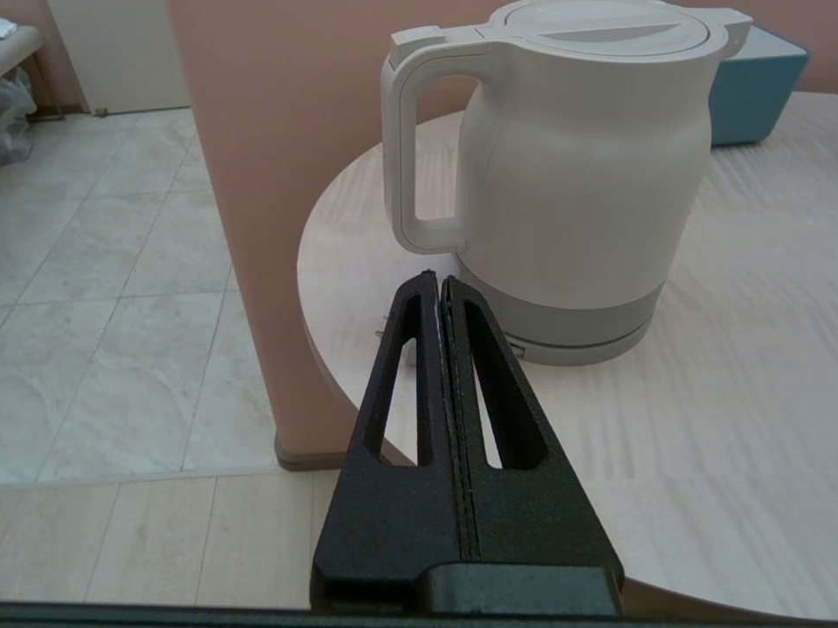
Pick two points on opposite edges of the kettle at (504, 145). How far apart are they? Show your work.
Real size ≈ 17.4 cm
Edge pixels: (381, 106), (692, 205)
Size in the image = sqrt((692 - 381)^2 + (205 - 106)^2) = 326 px
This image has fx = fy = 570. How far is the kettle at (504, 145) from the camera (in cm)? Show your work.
Depth = focal length * real size / size in the image = 570 * 17.4 / 326 = 30.4 cm
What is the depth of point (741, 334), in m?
0.386
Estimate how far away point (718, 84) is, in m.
0.528
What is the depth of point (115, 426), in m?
1.335
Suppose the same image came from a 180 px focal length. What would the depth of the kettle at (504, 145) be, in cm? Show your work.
Depth = focal length * real size / size in the image = 180 * 17.4 / 326 = 9.6 cm
